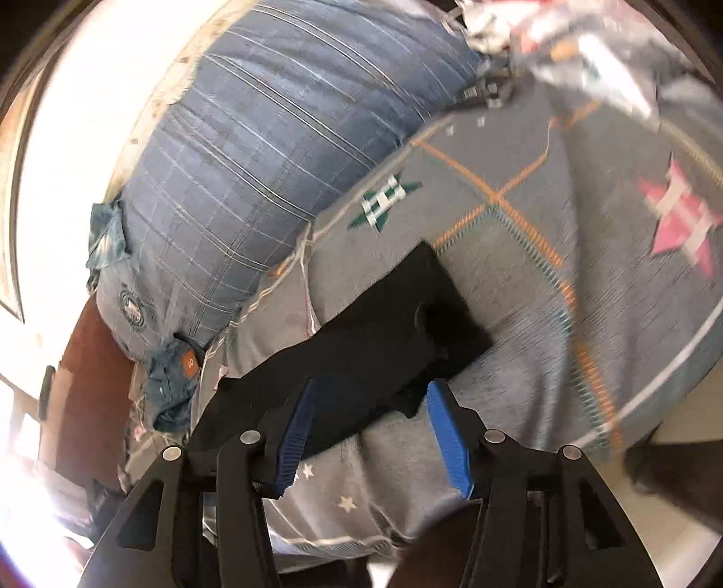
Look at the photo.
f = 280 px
Give me the depth of pixel [338, 419].
a. 23.2 centimetres b. 39.2 centimetres c. 66.0 centimetres
a. 23.2 centimetres
Q: distance between pixel [410, 433] and pixel [588, 399]?
a. 3.4 centimetres b. 13.2 centimetres c. 6.7 centimetres d. 1.7 centimetres
b. 13.2 centimetres
How far is it from pixel [191, 219] over to pixel [188, 323]?
a. 29.6 centimetres b. 129.8 centimetres c. 62.0 centimetres d. 14.1 centimetres
a. 29.6 centimetres
Please compute the straight-line distance between pixel [426, 542] and pixel [338, 419].
a. 13.1 centimetres b. 23.6 centimetres
a. 13.1 centimetres
Pixel [426, 542] — depth?
a. 7.6 centimetres b. 14.8 centimetres
b. 14.8 centimetres
What's the additional depth of pixel [383, 496] compared with pixel [588, 399]?
a. 6.1 centimetres b. 3.5 centimetres
a. 6.1 centimetres
What's the distance from my viewpoint to pixel [191, 219]?
a. 50.1 centimetres b. 30.8 centimetres c. 81.4 centimetres
a. 50.1 centimetres
Next: pixel [188, 323] or pixel [410, 433], which is closer to the camera?
a. pixel [410, 433] b. pixel [188, 323]
a. pixel [410, 433]
